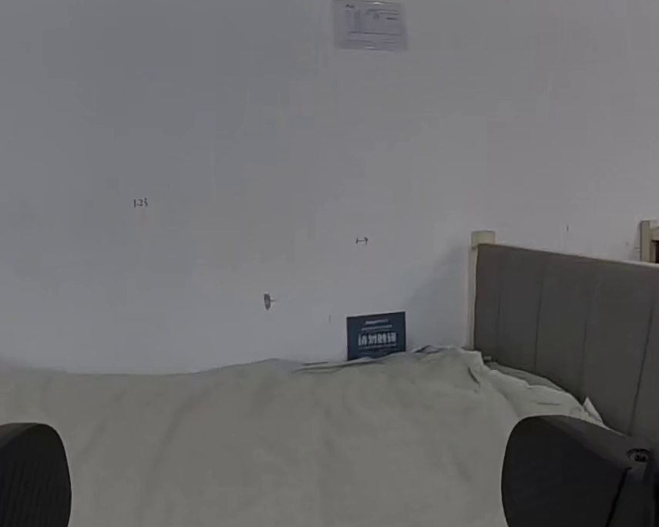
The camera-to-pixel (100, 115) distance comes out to 105.8 cm.
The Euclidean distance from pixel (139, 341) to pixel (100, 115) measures 65.1 cm.
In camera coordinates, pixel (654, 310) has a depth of 57.9 cm.
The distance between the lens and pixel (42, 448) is 8.2 cm.
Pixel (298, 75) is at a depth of 115.7 cm.
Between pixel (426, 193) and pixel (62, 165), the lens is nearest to pixel (62, 165).
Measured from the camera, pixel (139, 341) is 115.2 cm away.
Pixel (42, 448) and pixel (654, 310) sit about 76.8 cm from each other.
